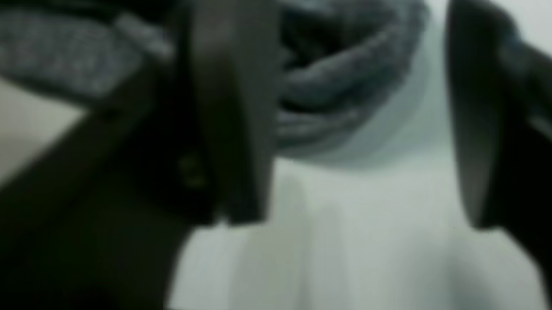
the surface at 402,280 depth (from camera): 7.1 in
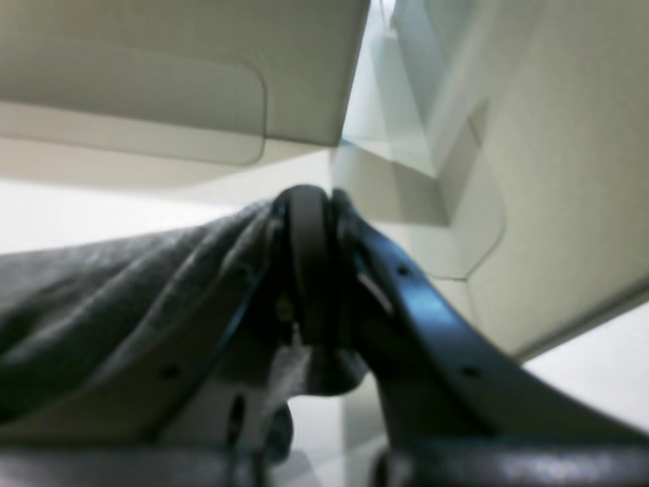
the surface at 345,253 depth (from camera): 3.7 in
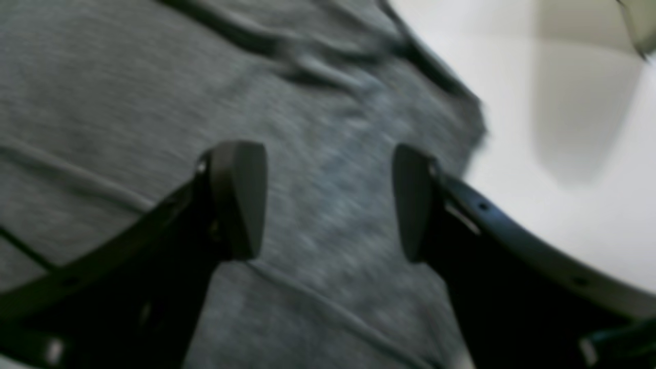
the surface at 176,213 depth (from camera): 2.9 in
